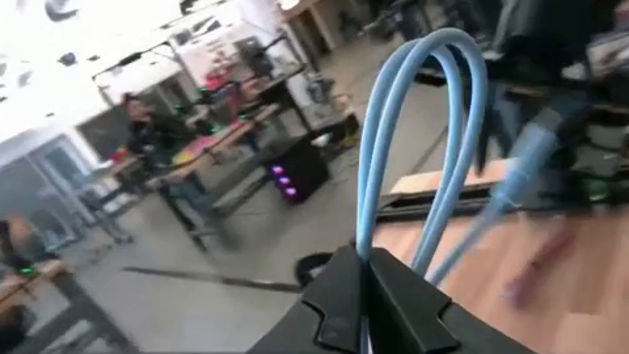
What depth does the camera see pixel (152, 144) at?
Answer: 4.3m
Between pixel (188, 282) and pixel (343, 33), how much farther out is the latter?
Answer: 2.0m
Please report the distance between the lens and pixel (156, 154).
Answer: 4.3m
